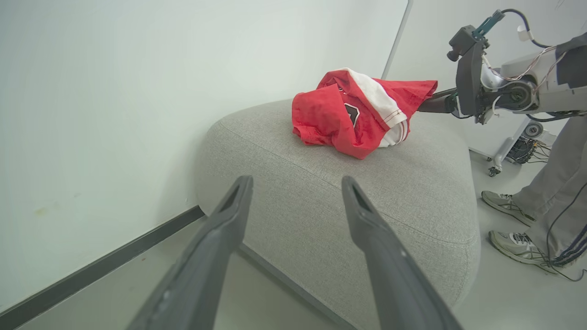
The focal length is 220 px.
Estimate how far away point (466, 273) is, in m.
0.30
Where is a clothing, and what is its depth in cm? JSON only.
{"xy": [351, 116], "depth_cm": 37.0}
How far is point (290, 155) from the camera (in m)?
0.39
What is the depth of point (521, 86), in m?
0.32
